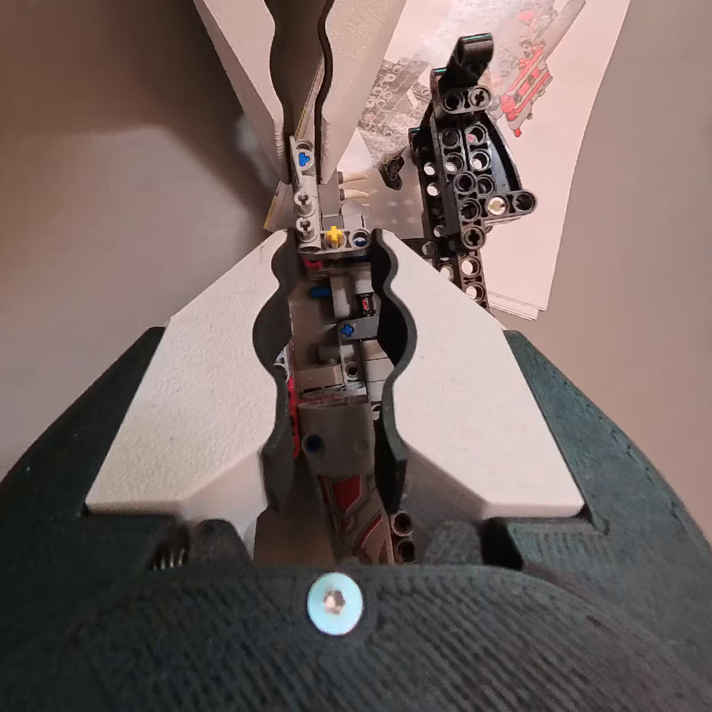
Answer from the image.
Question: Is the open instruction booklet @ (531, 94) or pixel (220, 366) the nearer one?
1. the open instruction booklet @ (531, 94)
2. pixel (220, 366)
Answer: 2

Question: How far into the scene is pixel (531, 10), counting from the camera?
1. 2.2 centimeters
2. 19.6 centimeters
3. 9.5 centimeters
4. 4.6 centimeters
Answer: 2

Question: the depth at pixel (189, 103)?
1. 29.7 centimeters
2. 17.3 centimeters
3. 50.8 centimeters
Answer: 2

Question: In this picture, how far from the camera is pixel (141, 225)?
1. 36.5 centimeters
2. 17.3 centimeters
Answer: 2

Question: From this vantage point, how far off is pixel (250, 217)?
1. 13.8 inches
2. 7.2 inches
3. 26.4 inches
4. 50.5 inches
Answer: 2

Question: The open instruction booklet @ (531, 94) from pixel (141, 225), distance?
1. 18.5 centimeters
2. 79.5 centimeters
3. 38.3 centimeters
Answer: 1

